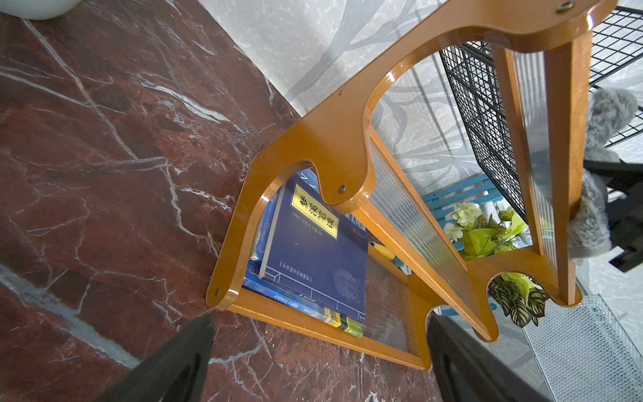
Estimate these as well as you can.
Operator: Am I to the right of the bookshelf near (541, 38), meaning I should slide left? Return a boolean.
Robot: false
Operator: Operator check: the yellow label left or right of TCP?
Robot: left
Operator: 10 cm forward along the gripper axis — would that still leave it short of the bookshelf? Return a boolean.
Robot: false
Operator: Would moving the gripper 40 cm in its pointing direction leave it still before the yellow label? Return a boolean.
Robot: false
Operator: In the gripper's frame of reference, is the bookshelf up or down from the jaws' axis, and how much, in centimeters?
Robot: 10.5 cm up
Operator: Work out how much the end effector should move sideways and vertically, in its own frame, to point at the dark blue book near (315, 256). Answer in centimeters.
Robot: 0.5 cm left / 9.5 cm down
